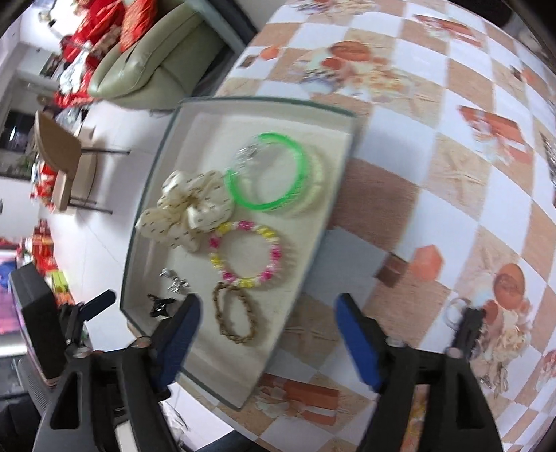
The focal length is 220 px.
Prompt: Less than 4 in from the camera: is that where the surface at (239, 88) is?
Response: No.

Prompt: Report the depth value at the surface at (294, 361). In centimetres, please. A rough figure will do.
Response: The surface at (294, 361) sits about 19 cm away.

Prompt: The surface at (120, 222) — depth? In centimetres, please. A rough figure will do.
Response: 123 cm from the camera.

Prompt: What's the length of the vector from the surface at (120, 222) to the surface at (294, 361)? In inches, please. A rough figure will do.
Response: About 59 in apart.

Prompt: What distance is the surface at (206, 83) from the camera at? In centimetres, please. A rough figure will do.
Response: Looks like 105 cm.

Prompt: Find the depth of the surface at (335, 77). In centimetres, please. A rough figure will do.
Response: Depth: 20 cm.

